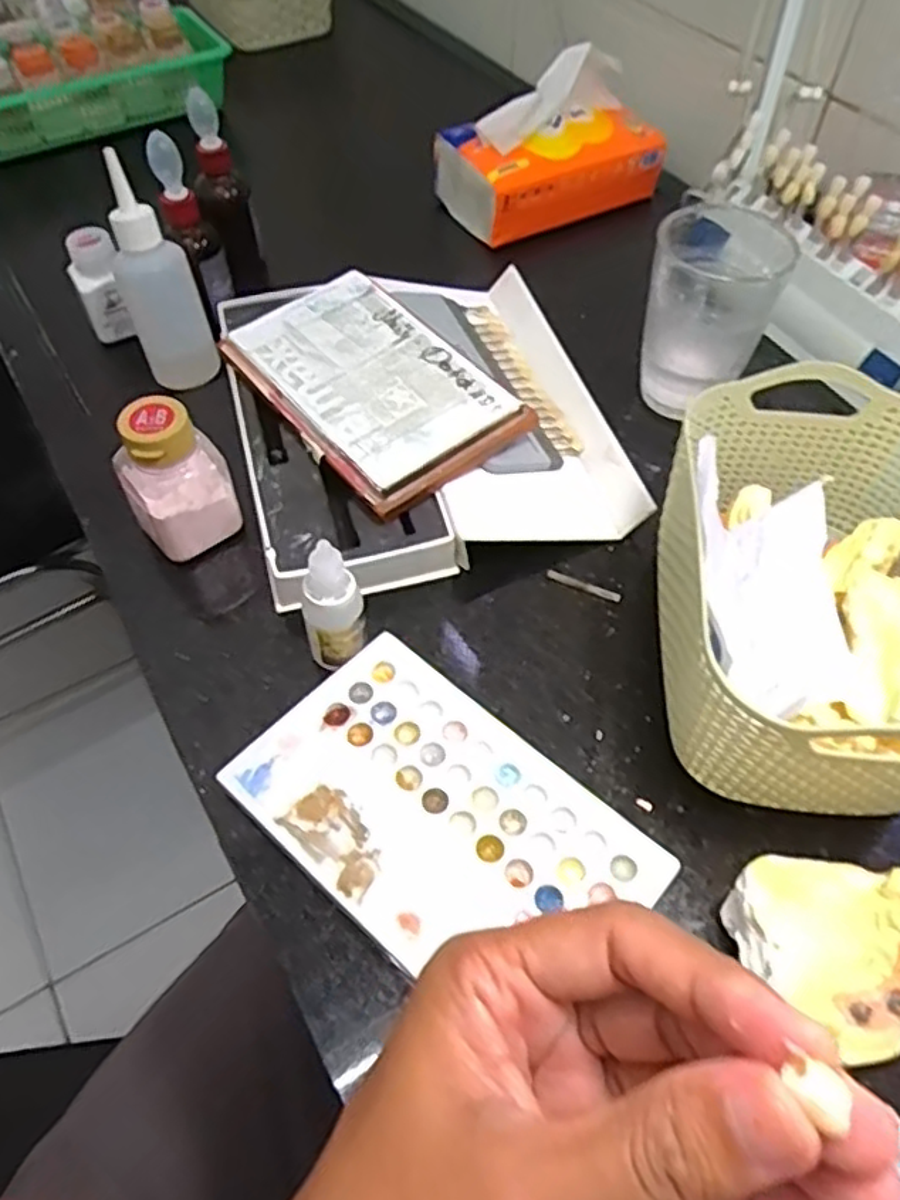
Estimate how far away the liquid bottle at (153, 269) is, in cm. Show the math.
Endpoints: (109, 147), (192, 389)
Real size ≈ 16.9 cm
Apparent size = √((192 - 109)² + (389 - 147)²) = 256 px
Focal length ≈ 790 px
Depth = focal length · real size / apparent size = 790 · 16.9 / 256 = 52.2 cm
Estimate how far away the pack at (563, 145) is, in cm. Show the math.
Endpoints: (453, 219), (629, 110)
Real size ≈ 17.6 cm
Apparent size = √((629 - 453)² + (219 - 110)²) = 207 px
Depth = focal length · real size / apparent size = 790 · 17.6 / 207 = 67.2 cm
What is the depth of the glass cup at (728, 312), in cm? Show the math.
Endpoints: (745, 207), (650, 409)
Real size ≈ 11.9 cm
Apparent size = √((745 - 650)² + (409 - 207)²) = 223 px
Depth = focal length · real size / apparent size = 790 · 11.9 / 223 = 42.2 cm
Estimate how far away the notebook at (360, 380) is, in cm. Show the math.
Endpoints: (295, 298), (465, 474)
Real size ≈ 12.7 cm
Apparent size = √((465 - 295)² + (474 - 298)²) = 245 px
Depth = focal length · real size / apparent size = 790 · 12.7 / 245 = 41.0 cm
